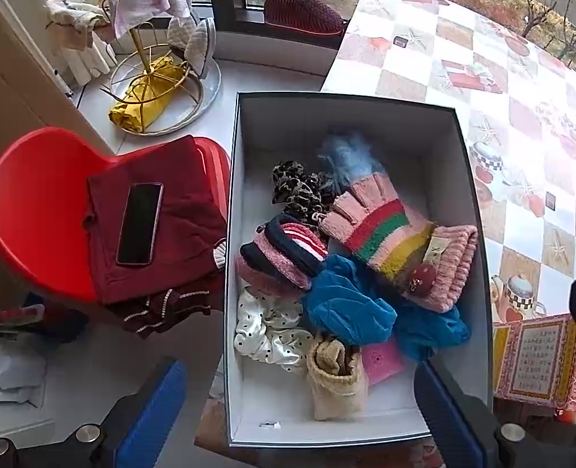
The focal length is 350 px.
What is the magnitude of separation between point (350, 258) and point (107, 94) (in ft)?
3.93

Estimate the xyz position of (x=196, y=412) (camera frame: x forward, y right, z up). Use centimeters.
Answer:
(78.9, -24.2, -45.6)

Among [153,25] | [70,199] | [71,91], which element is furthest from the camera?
[71,91]

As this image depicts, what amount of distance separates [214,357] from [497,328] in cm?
70.8

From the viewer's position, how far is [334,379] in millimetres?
240

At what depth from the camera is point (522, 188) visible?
0.38 m

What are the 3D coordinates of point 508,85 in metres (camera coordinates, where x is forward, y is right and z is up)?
(0.427, 0.339, 0.244)

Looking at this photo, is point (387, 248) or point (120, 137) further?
point (120, 137)

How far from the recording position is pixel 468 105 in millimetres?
410

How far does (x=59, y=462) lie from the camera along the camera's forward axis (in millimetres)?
57

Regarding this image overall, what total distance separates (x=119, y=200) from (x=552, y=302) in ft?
2.41

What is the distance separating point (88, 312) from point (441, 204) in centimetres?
63.8

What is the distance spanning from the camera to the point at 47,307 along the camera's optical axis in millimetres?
662

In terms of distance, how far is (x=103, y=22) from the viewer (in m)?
0.57

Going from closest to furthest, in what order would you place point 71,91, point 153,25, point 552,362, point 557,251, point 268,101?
point 552,362, point 268,101, point 557,251, point 153,25, point 71,91

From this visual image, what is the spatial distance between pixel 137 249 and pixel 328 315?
0.45m

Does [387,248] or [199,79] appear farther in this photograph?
[199,79]

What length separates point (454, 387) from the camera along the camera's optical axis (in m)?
0.09

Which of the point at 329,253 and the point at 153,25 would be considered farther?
the point at 153,25

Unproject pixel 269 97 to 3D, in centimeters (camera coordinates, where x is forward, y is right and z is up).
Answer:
(28.9, -1.7, 12.1)

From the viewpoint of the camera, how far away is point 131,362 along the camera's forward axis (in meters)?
0.82

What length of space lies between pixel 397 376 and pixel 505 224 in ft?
0.74

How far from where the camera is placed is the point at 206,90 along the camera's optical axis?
1068 millimetres
